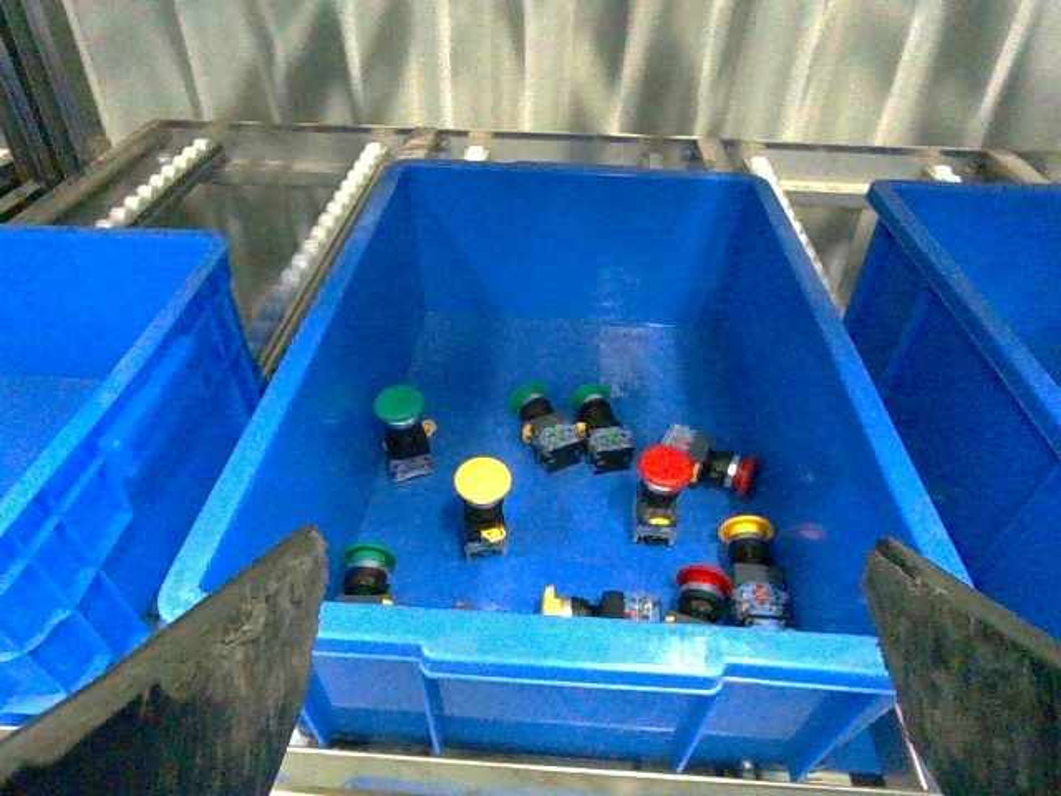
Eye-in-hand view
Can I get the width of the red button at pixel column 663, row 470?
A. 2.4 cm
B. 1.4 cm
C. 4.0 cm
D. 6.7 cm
C. 4.0 cm
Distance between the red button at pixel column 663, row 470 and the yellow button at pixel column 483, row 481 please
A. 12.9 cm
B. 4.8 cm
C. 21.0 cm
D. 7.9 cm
A. 12.9 cm
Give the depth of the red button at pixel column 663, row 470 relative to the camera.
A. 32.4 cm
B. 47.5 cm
B. 47.5 cm
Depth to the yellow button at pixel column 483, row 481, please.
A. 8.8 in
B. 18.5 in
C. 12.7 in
B. 18.5 in
